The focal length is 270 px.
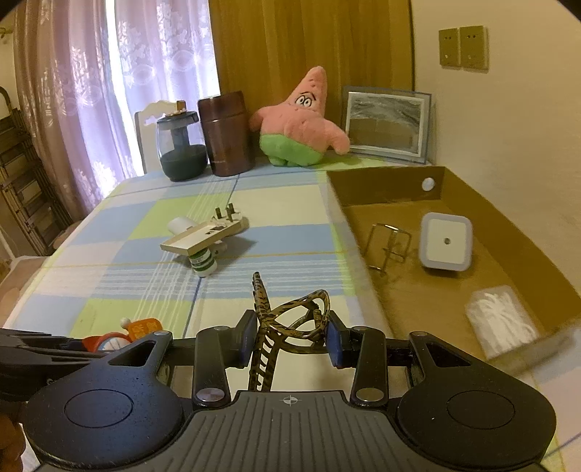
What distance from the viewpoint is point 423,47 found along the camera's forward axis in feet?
1.52

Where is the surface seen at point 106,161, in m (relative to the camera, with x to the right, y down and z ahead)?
(-1.233, -0.610, 1.462)

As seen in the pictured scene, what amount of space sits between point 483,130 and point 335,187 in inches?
12.01

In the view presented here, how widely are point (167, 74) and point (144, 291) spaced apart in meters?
1.46

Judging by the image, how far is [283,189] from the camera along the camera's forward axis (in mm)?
520

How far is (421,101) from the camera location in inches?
19.82

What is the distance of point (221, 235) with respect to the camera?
1.116 ft

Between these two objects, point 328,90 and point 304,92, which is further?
point 328,90

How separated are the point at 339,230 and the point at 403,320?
14.3 cm

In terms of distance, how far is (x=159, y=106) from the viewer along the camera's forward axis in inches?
44.28

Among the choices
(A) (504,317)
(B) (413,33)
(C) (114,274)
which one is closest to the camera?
(A) (504,317)

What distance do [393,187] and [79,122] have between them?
1.95 meters

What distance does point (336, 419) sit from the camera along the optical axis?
0.161 ft

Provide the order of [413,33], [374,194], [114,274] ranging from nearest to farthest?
1. [114,274]
2. [374,194]
3. [413,33]

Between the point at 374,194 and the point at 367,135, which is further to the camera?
the point at 367,135

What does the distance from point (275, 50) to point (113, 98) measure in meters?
1.33

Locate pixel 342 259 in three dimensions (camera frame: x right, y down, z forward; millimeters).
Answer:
(67, 10, 339)

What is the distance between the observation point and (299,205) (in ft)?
1.51

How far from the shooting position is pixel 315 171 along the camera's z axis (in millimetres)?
580

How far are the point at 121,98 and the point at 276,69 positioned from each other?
4.243 feet

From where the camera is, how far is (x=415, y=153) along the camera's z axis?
0.55m

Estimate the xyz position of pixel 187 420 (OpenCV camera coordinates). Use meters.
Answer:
(-0.022, 0.037, 0.048)

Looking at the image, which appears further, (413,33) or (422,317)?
(413,33)
